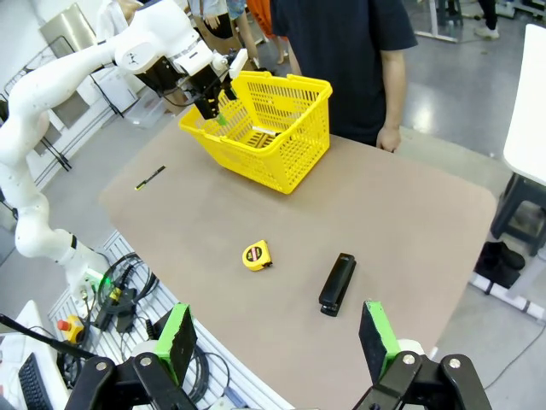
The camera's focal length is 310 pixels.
Estimate the real-world distance between the spot at pixel column 300, row 166 and the spot at pixel column 430, row 254. [cm]
=> 35.4 centimetres
Depth of the spot at pixel column 126, row 88 from the viewer (cm)?
=> 357.8 centimetres
Which of the spot at pixel column 300, row 166 and the spot at pixel column 479, row 334 is at the front, depth-wise?
=> The spot at pixel column 300, row 166
